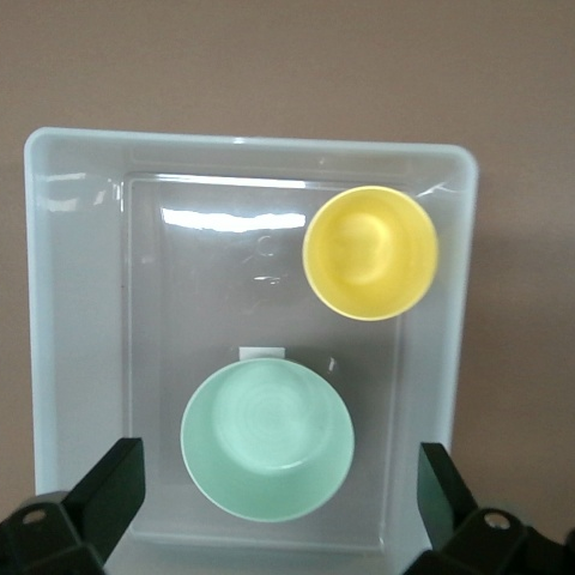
How far away is the cup from the hand's fingertips in inches? Answer in a sentence.
It measures 8.3 in.
Horizontally speaking, is the bowl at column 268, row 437 right of the tool tip?
Nope
Tell me how far into the scene the bowl sits, measured from the camera. [inches] Answer in a sentence.
It's about 14.5 in away.
